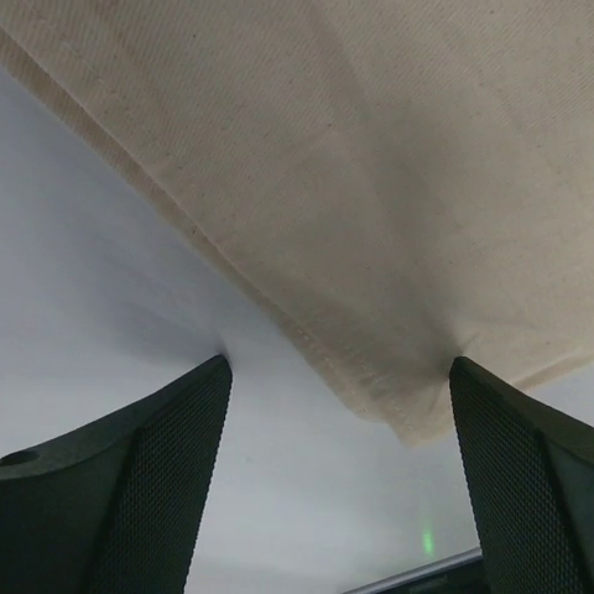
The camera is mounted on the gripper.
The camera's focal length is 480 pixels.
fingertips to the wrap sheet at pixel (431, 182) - 6.9 centimetres.
